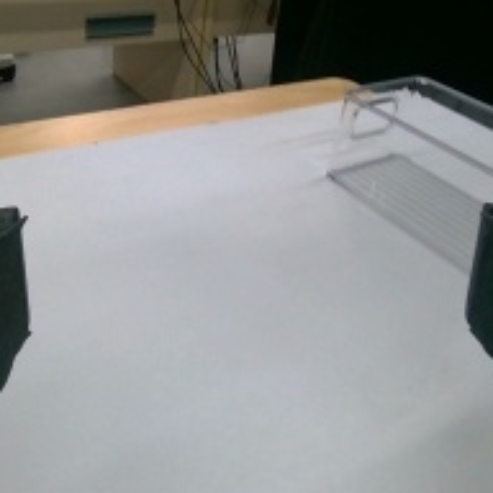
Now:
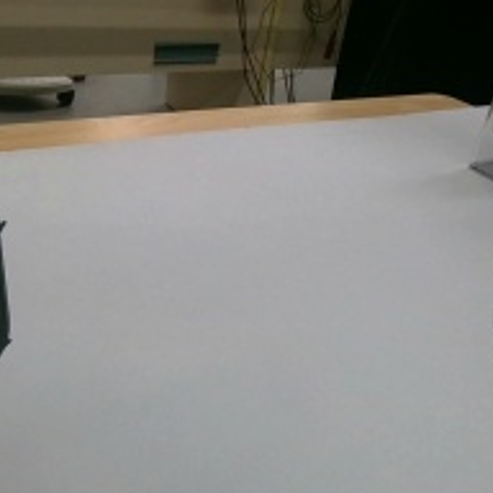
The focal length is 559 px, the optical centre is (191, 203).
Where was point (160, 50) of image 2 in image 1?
[92, 23]
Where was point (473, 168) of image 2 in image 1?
[330, 176]
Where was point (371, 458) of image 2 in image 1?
out of view
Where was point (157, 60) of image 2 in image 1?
[90, 34]
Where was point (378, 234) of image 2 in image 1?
[193, 271]
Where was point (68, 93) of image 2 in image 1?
[9, 68]
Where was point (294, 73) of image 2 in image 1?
[236, 40]
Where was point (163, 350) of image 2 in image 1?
out of view
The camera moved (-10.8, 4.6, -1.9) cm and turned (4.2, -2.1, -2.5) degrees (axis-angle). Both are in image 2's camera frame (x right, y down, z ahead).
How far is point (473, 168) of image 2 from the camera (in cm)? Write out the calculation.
Match in image 1: (330, 176)
Lens distortion: small
Corrected for the turn = (330, 176) rotated by (-4.2, 2.1, 2.5) degrees = (352, 224)
Shift in x = 352 - 473 = -121 px
Pixels from centre = 352 - 191 = 161 px
Depth = (focal length × move right - pixels from centre × move ahead) / shift = (559 × (-10.8) - 161 × (-1.9)) / (-121) = (-6037.2 - (-305.9)) / (-121) = -5731.3 / (-121) = 47.4 cm
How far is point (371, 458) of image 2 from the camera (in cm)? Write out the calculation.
Match in image 1: out of view, so can't triangulate
Estimated depth ≈ 20.7 cm
